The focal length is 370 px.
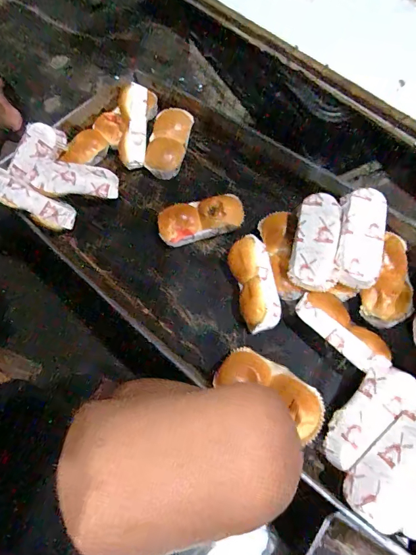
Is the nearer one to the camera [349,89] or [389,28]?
[349,89]

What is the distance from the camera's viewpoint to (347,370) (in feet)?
1.71

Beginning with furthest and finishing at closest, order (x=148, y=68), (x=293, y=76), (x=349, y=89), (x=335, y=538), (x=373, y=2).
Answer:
(x=148, y=68), (x=373, y=2), (x=293, y=76), (x=349, y=89), (x=335, y=538)

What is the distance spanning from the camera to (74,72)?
98.7 centimetres

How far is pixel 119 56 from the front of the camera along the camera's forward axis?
0.91m

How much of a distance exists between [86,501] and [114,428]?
52 millimetres

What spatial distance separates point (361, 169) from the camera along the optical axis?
579 mm

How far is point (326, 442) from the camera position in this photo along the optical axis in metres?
0.46

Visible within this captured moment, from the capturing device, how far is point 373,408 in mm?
446

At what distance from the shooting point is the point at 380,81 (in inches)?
35.04

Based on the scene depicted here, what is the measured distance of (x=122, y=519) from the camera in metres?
0.26

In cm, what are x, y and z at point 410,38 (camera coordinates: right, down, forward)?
(41.3, -48.7, 75.0)

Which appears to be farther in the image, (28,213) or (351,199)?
(28,213)

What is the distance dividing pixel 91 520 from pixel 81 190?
0.52m

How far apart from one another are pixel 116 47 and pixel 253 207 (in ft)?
1.88

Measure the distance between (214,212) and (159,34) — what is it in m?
0.50

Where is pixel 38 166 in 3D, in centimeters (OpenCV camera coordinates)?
(-28.1, -18.4, 61.0)

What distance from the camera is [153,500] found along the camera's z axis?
0.26 m

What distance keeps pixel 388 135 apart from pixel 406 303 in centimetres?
25.2

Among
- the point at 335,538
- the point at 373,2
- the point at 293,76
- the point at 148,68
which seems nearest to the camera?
the point at 335,538

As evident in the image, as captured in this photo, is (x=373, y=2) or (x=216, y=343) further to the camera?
(x=373, y=2)

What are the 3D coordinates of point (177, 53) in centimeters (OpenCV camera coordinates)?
(-7.1, -51.9, 85.3)

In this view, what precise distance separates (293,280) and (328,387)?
16.2 cm
